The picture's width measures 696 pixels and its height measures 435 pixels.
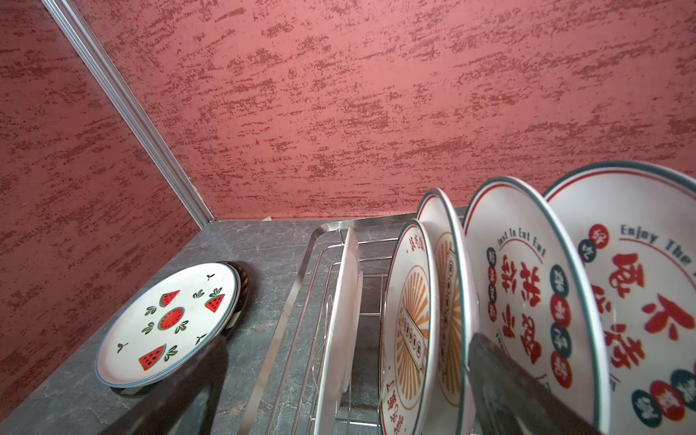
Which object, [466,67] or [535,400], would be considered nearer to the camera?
[535,400]

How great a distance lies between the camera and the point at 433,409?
138 millimetres

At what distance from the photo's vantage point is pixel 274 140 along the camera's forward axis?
0.51 meters

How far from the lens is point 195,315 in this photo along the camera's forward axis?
398 mm

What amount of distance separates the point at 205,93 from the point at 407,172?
432 mm

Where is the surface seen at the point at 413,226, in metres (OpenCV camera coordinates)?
(0.057, 0.011, 0.201)

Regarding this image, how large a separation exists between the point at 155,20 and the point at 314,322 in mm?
569

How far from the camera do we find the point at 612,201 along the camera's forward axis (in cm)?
17.8

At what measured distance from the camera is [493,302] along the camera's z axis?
18.6 centimetres

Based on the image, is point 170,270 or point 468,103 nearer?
point 468,103

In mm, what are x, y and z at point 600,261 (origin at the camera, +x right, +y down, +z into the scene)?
(202, 37, 192)

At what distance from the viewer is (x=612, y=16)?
275mm

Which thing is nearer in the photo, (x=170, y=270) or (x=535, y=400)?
(x=535, y=400)

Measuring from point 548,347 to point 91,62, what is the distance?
82.5cm

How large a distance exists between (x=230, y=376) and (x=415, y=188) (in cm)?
41.4

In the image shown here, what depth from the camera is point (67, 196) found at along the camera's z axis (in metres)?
0.48

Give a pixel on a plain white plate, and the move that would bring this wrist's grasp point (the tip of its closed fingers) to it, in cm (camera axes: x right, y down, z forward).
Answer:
[339,320], offset (-0.2, 1.7, 6.9)

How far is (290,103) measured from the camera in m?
0.45
